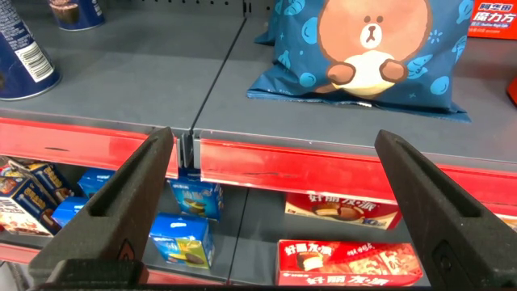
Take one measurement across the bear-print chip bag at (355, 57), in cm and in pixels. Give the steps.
Physical size ≈ 15.5 cm
Endpoints: (275, 55), (457, 60)
Apparent size = √((457 - 275)² + (60 - 55)²) = 182 px
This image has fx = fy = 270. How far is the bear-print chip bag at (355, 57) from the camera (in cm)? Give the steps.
Depth = focal length · physical size / apparent size = 270 · 15.5 / 182 = 23.0 cm
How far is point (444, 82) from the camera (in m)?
0.23
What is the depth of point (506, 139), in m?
0.23
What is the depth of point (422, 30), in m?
0.21
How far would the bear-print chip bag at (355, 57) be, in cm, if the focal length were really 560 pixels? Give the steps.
Depth = focal length · physical size / apparent size = 560 · 15.5 / 182 = 47.7 cm
